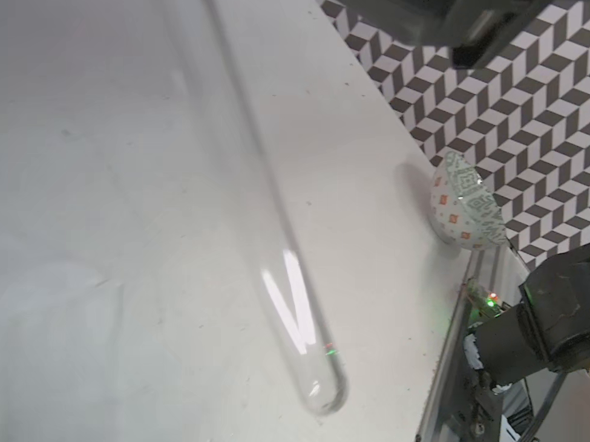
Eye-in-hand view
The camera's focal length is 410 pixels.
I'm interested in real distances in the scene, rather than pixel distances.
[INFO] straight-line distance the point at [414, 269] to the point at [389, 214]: 6.2 centimetres
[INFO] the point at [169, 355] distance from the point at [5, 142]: 11.4 centimetres
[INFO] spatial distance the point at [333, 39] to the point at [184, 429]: 49.7 centimetres
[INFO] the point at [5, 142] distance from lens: 22.3 centimetres
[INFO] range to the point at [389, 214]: 42.0 centimetres
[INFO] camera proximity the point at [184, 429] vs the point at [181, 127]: the point at [184, 429]
